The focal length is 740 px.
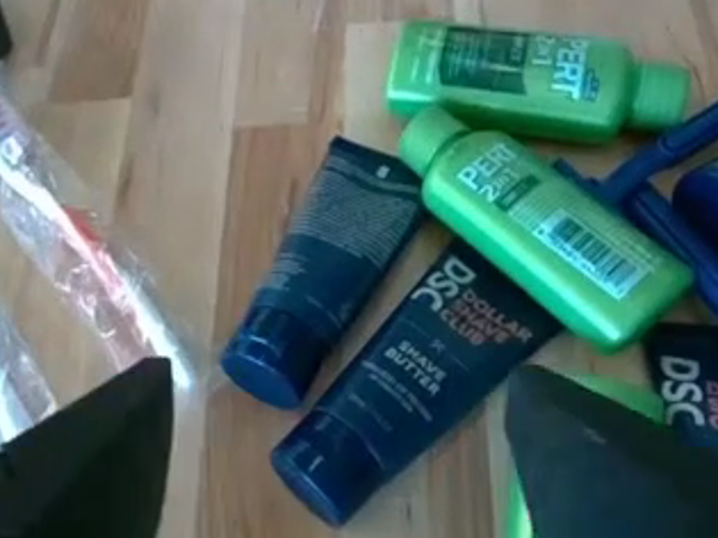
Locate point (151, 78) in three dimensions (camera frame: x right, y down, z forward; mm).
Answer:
(-87, -80, 303)

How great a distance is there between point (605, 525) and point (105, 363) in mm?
191

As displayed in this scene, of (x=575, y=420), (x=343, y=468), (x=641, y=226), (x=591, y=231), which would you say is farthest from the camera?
(x=641, y=226)

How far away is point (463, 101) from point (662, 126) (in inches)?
2.59

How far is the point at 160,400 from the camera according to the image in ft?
0.312

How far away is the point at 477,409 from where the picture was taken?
0.746ft

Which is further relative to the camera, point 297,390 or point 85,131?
point 85,131

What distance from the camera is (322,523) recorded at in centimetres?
21.4

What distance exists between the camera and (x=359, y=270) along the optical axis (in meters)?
0.233

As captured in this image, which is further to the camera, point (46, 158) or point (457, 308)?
point (46, 158)

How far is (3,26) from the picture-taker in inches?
11.77

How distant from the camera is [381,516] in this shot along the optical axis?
0.214 m

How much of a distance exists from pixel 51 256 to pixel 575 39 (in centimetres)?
19.9

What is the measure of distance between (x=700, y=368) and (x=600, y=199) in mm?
57

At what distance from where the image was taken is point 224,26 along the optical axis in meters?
0.314

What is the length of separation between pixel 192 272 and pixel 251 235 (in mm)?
25

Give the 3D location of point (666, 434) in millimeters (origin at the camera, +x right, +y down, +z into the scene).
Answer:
(33, 18, 84)

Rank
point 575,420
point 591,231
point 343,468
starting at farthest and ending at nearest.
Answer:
point 591,231 > point 343,468 > point 575,420

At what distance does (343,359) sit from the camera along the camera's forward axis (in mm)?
239

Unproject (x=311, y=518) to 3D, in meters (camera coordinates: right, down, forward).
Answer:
(-0.014, 0.073, 0.215)

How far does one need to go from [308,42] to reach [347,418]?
16.9 cm

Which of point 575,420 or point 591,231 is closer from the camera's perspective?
point 575,420

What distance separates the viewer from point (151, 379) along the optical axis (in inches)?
3.69
